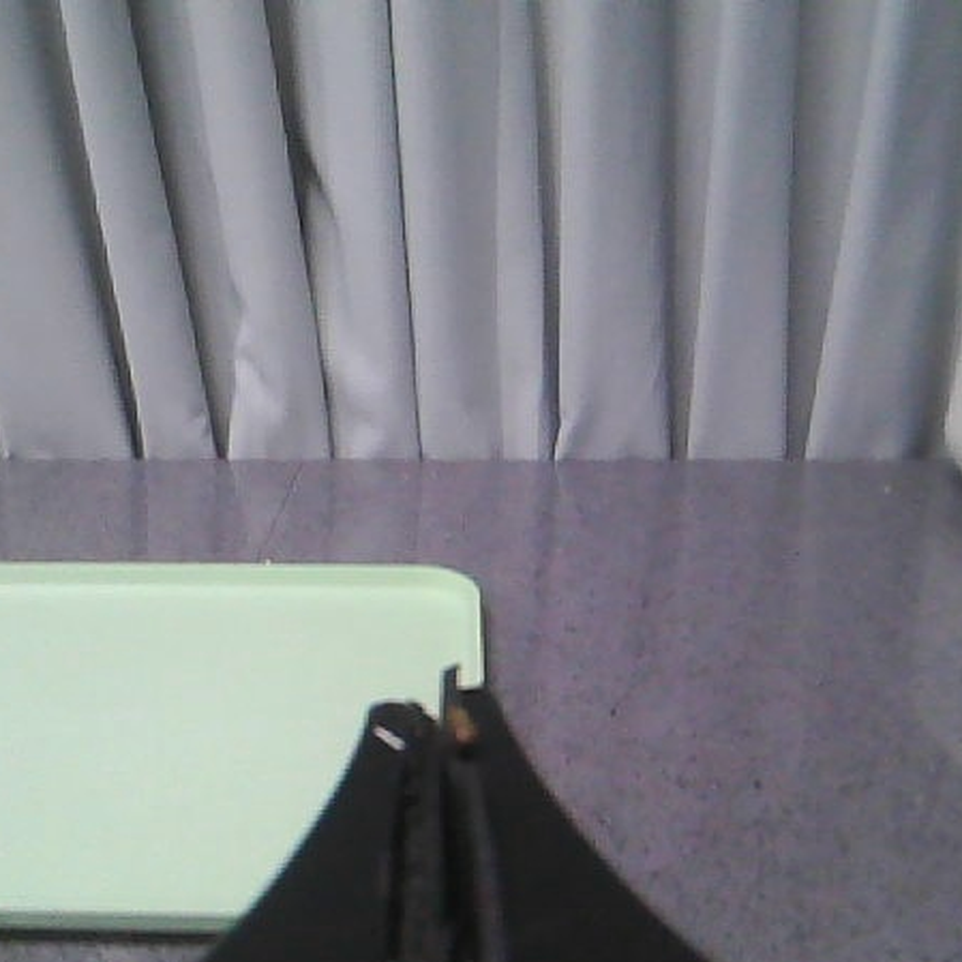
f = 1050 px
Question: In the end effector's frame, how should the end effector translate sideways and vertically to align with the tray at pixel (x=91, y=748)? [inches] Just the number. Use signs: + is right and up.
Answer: (-5.4, -7.0)

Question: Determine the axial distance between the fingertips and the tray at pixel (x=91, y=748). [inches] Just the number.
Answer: 10.5

